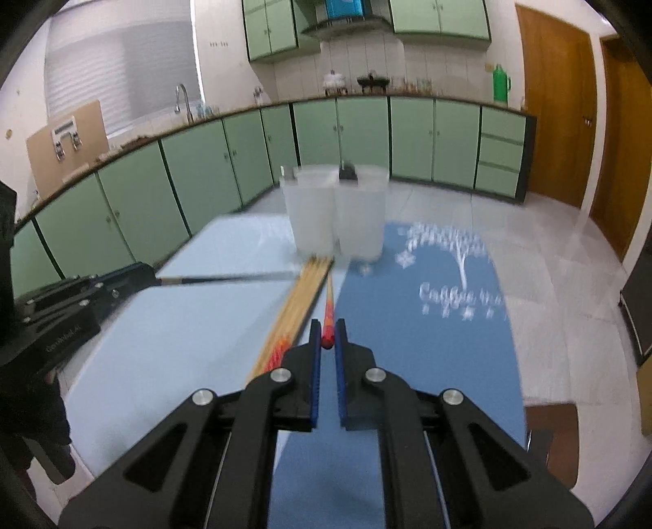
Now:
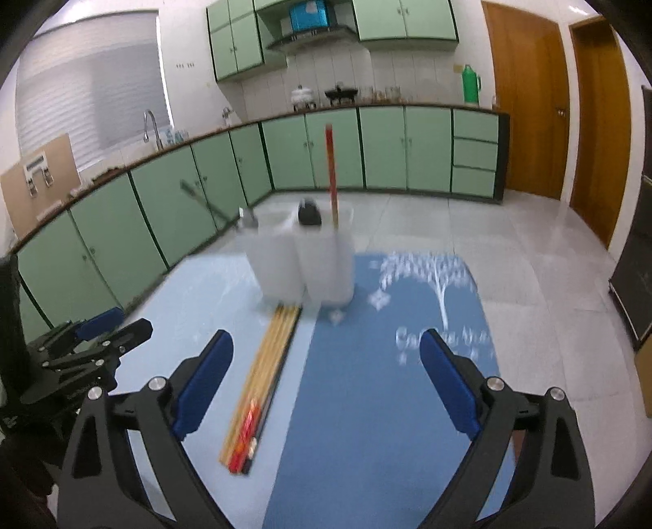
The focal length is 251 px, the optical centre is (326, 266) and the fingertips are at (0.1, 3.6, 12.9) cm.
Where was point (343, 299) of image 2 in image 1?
[373, 256]
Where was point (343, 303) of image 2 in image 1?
[372, 259]
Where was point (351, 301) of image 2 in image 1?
[379, 258]
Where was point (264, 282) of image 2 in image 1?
[299, 234]
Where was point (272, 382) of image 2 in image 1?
[303, 320]
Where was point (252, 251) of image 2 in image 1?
[293, 201]
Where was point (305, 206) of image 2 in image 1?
[344, 168]
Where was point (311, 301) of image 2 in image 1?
[342, 255]
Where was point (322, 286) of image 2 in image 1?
[355, 240]
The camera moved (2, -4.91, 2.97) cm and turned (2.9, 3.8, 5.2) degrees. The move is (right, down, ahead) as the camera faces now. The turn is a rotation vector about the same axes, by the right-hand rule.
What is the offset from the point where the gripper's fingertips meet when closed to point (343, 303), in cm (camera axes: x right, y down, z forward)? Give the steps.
In image 1: (372, 259)
Lens distortion: small
Without the rotation = (372, 259) rotated by (-2.9, -3.8, -5.2) degrees = (355, 268)
Disparity in y = 268 − 303 = -35 px
Pixels from centre = 268 − 266 = 2 px
Depth = (focal length × move down − pixels from centre × move ahead) ÷ disparity = (251 × (-4.91) − 2 × 2.97) ÷ (-35) = (-1232.41 − 5.94) ÷ (-35) = -1238.35 ÷ (-35) = 35.4 cm
Right of the camera = (x − centre x) × depth ÷ focal length = (343 − 326) × 35.4 ÷ 251 = 2.4 cm
Down from the camera = (y − centre y) × depth ÷ focal length = (303 − 266) × 35.4 ÷ 251 = 5.2 cm
From the fingertips = (right, down, depth) − fingertips = (2.4, 5.2, 35.4) − (0.1, 3.6, 12.9) = (2.3, 1.6, 22.5) cm
If I closed now, would that point be between the fingertips? no
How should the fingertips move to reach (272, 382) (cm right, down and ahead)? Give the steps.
In image 1: (303, 320)
Lens distortion: too large to triangulate
Depth by eye ≈ 25.5 cm
Right of the camera ≈ -6.0 cm
Down from the camera ≈ 13.0 cm
From the fingertips = (right, down, depth) − fingertips = (-6.0, 13.0, 25.5) − (0.1, 3.6, 12.9) = (-6.1, 9.4, 12.6) cm
If I closed now, would that point be between the fingertips? no
